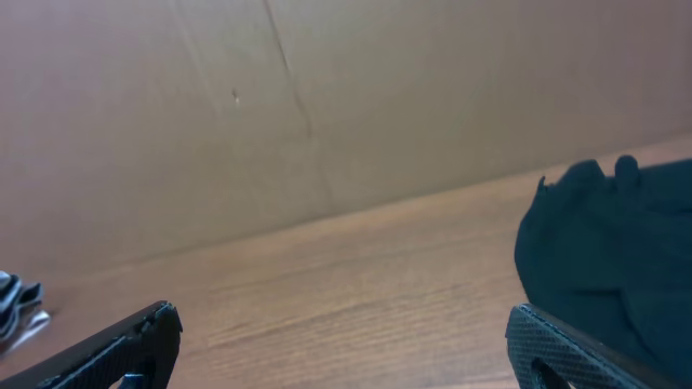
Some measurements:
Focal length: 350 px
[request] what is distance of the surface at (x=231, y=323) to the camera
(in meters)
[reply] 0.448
[request] Estimate the camera's range to the surface at (x=468, y=163). (in meters)
[reply] 0.624
[request] Which sits in front relative to the camera, the surface at (x=644, y=182) or the surface at (x=51, y=187)?
[reply] surface at (x=644, y=182)
[request] Has the surface at (x=380, y=284) got more than 0.27 m of space between it and the camera?
[reply] yes
[request] How far off is the surface at (x=226, y=99) from whoever took this picture (meters)?
[reply] 0.599
[request] Any idea how far the surface at (x=120, y=104) is from the surface at (x=231, y=323) (meters)?
[reply] 0.436
[request] Give the depth of the surface at (x=120, y=104) relative to the camera. (in meters)
[reply] 0.607
